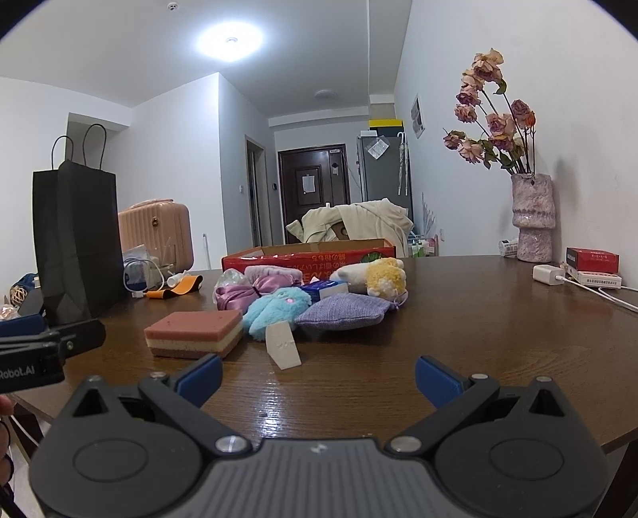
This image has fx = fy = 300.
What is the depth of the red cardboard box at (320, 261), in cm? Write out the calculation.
Physical size ≈ 32.5 cm
Opposite edges: (222, 268), (395, 256)
Apparent size = √((395 - 222)² + (268 - 256)²) = 173 px
Depth = focal length × physical size / apparent size = 300 × 32.5 / 173 = 56.4 cm
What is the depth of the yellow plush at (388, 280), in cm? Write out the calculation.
Physical size ≈ 5.6 cm
Opposite edges: (366, 280), (405, 280)
Apparent size = 405 - 366 = 39 px
Depth = focal length × physical size / apparent size = 300 × 5.6 / 39 = 43.1 cm
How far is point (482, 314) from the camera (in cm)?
34.5
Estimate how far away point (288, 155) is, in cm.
481.1
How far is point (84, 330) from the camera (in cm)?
14.1
